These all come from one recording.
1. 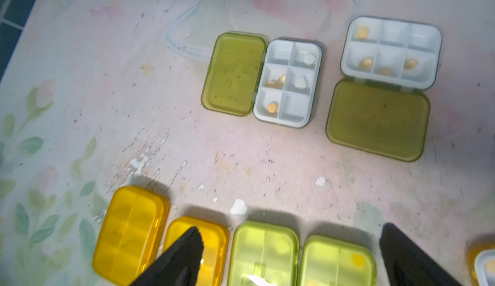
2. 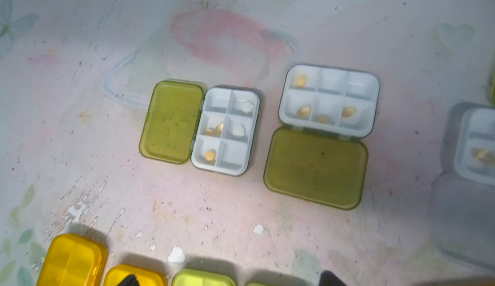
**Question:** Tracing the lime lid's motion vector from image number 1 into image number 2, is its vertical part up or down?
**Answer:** down

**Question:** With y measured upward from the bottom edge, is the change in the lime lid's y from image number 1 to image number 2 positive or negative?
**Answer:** negative

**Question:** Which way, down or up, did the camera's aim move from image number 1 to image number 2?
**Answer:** up

